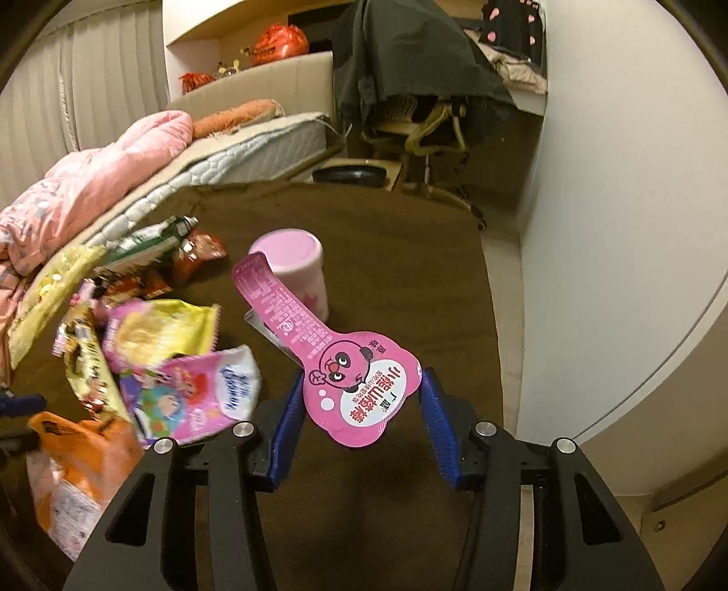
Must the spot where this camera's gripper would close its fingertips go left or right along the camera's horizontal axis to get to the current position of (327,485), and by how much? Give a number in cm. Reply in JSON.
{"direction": "left", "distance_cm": 2.3}

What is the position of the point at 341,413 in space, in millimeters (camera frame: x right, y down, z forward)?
(-9, 40, 101)

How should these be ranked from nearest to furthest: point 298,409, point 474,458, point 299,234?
point 474,458, point 298,409, point 299,234

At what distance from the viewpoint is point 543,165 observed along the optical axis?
847 millimetres

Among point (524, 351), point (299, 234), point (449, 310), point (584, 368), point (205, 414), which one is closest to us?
point (205, 414)

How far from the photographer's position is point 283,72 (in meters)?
0.992

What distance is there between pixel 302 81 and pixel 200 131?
21.69 inches

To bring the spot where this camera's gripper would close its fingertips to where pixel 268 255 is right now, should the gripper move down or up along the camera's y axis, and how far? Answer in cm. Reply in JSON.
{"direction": "up", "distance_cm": 7.0}

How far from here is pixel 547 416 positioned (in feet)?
1.503

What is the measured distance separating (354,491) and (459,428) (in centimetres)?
9.9

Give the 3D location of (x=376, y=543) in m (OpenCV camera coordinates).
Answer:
(0.007, 0.132, 0.114)

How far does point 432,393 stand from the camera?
99 millimetres

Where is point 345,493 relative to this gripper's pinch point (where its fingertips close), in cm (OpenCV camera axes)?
(-1.2, 7.2, 0.8)

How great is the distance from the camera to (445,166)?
1146 mm

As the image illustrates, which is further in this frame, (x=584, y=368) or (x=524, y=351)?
(x=524, y=351)

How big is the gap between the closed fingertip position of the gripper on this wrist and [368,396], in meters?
0.024

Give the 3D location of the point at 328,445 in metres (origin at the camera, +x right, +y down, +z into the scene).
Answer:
(-0.022, 0.086, 0.158)

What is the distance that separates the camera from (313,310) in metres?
0.204

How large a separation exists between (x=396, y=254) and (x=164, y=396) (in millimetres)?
248

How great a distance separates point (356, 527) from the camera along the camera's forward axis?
0.122 meters

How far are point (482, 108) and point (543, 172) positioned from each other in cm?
37.4

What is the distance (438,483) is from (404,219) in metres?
0.284

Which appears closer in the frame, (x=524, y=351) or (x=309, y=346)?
(x=309, y=346)

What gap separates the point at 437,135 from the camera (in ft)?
2.926

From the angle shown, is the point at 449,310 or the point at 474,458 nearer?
the point at 474,458

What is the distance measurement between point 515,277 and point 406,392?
3.569ft

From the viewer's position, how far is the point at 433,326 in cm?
22.5
